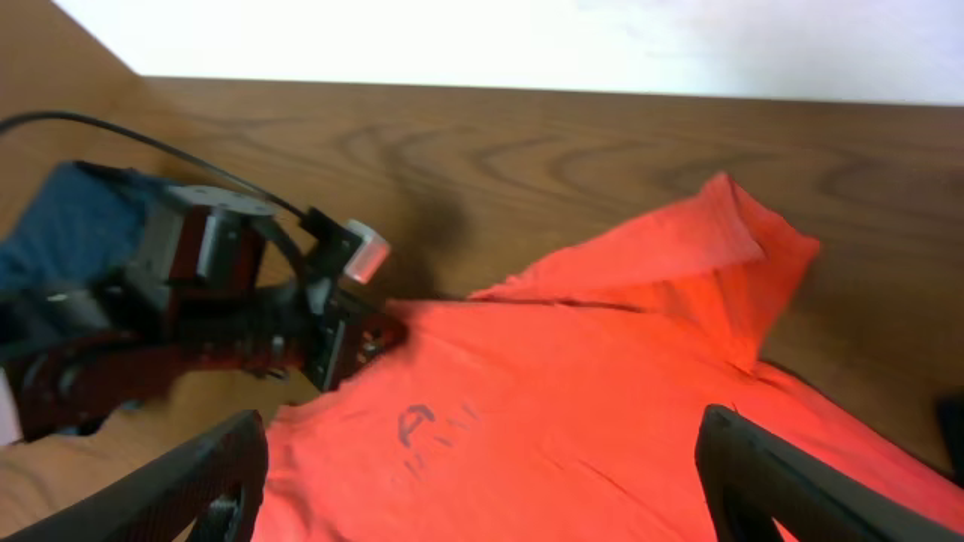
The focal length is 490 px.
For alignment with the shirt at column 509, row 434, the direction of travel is right.
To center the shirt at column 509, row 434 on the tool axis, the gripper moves 2.5 centimetres right and 22.6 centimetres down.
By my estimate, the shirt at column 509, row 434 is 41.1 centimetres from the camera.
